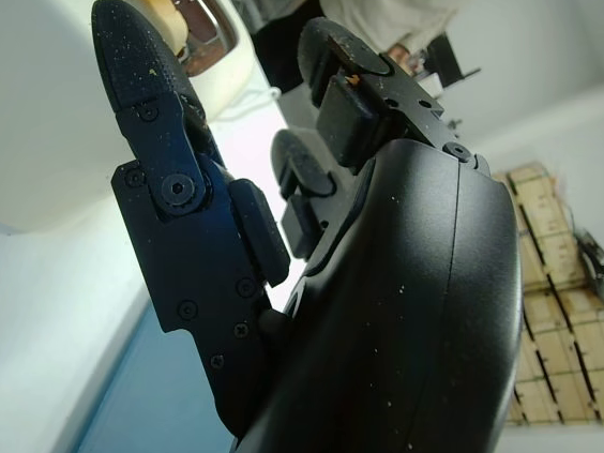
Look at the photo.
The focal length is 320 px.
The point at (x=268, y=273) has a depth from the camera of 73mm.
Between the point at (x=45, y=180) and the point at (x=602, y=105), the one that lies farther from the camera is the point at (x=602, y=105).
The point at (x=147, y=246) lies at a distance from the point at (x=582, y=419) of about 4004mm.
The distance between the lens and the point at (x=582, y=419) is 2800mm.
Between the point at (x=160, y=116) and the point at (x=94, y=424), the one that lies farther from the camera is the point at (x=94, y=424).
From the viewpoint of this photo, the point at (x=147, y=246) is 70mm away.
